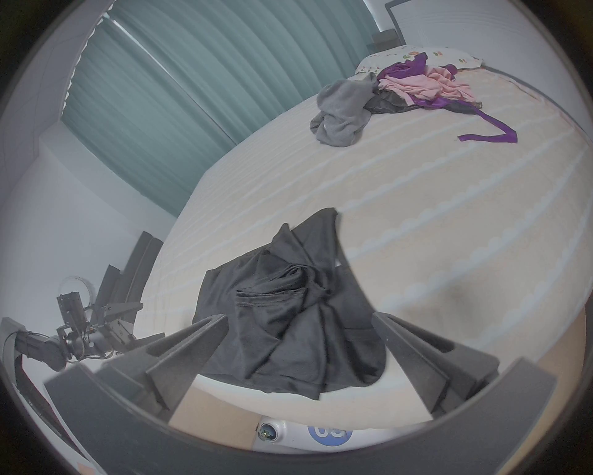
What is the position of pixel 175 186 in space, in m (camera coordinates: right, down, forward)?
(-1.612, -0.689, 1.764)

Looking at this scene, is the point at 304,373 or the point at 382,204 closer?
the point at 304,373

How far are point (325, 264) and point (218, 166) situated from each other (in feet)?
4.118

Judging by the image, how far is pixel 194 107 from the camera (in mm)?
1077

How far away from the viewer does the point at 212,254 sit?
396mm

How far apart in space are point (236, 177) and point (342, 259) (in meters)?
0.602

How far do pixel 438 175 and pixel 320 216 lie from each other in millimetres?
195

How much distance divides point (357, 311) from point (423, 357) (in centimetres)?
12.5

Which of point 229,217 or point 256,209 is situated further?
point 229,217

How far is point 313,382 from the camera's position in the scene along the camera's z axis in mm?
130

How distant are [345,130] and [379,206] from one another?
21.0cm

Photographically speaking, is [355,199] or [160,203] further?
[160,203]

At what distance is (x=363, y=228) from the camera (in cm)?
21.2

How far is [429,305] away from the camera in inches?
4.91

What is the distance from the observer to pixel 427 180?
7.44 inches

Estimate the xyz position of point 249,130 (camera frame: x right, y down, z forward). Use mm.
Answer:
(-453, -1045, 1349)

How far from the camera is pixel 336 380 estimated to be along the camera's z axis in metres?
0.124

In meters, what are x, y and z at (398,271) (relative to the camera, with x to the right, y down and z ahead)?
(0.115, 0.037, 0.161)

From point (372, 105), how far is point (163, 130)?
1968 mm

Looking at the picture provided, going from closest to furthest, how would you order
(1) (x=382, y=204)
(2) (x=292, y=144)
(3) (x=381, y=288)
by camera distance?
1. (3) (x=381, y=288)
2. (1) (x=382, y=204)
3. (2) (x=292, y=144)

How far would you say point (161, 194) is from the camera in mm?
1827

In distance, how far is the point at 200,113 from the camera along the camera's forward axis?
113.5 centimetres

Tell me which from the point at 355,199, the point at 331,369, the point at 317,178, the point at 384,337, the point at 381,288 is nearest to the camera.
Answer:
the point at 384,337
